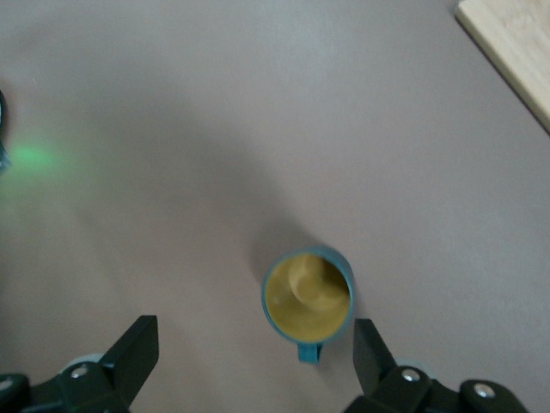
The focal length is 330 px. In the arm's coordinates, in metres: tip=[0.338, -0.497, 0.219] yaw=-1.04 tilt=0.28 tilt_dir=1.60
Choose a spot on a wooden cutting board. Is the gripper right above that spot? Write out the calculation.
Wooden cutting board: pixel (510, 29)
Where the gripper would land: (317, 272)
Offset right in the picture ≈ 0.200 m
Offset up in the picture ≈ 0.243 m
Picture right, in the arm's axes = (cos(yaw), sin(yaw)) = (cos(-1.04), sin(-1.04)) = (0.506, -0.862)
Picture up, in the arm's axes = (-sin(yaw), cos(yaw)) = (0.862, 0.506)
Move = offset right × picture right + offset up × picture up = 0.200 × (0.506, -0.862) + 0.243 × (0.862, 0.506) = (0.311, -0.049) m
New position = tip + move = (0.338, -0.497) + (0.311, -0.049) = (0.649, -0.546) m
Length of the move = √(0.311² + (-0.049)²) = 0.315 m
Lined up (within 0.02 m)? 0.315 ≥ 0.02, so no
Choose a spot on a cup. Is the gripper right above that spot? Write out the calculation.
Cup: pixel (306, 288)
Where the gripper would land: (317, 272)
Offset right in the picture ≈ -0.013 m
Offset up in the picture ≈ -0.019 m
Picture right, in the arm's axes = (cos(yaw), sin(yaw)) = (cos(-1.04), sin(-1.04)) = (0.506, -0.862)
Picture up, in the arm's axes = (-sin(yaw), cos(yaw)) = (0.862, 0.506)
Move = offset right × picture right + offset up × picture up = -0.013 × (0.506, -0.862) + (-0.019) × (0.862, 0.506) = (-0.023, 0.002) m
New position = tip + move = (0.338, -0.497) + (-0.023, 0.002) = (0.315, -0.495) m
Length of the move = √((-0.023)² + 0.002²) = 0.023 m
Lined up (within 0.02 m)? 0.023 ≥ 0.02, so no
